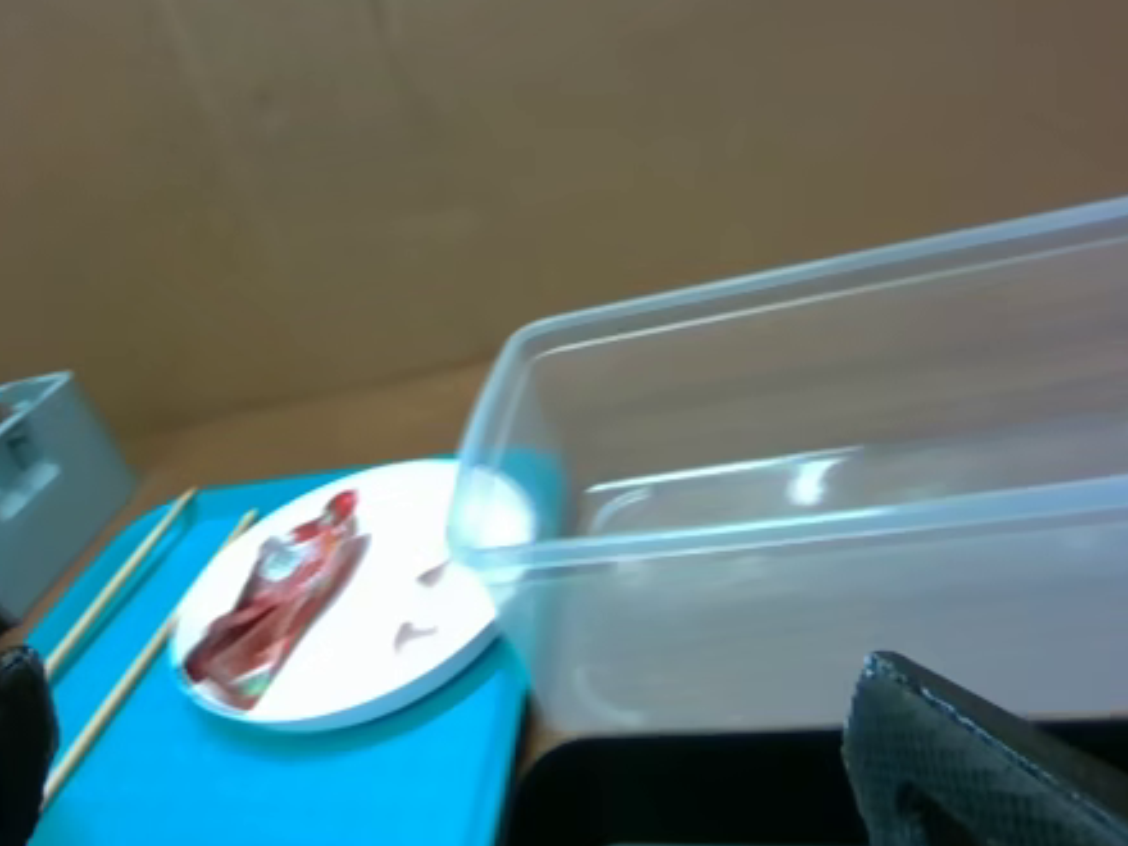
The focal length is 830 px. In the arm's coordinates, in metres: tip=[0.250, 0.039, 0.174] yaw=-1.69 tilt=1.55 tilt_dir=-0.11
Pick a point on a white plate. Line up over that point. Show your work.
White plate: at (360, 672)
Going straight down, the gripper lands: below the image
Offset right in the image ~ -0.100 m
Offset up in the image ~ 0.209 m
Image right, in the arm's axes = (cos(yaw), sin(yaw)) = (cos(-1.69), sin(-1.69)) = (-0.119, -0.993)
Image up, in the arm's axes = (-sin(yaw), cos(yaw)) = (0.993, -0.119)
Move = offset right * image right + offset up * image up = -0.100 * (-0.119, -0.993) + 0.209 * (0.993, -0.119) = (0.219, 0.074) m
Target = tip + move = (0.250, 0.039) + (0.219, 0.074) = (0.469, 0.113) m
Length of the move = sqrt(0.219**2 + 0.074**2) = 0.231 m
Lined up before the move (within 0.02 m)? 0.231 >= 0.02, so no
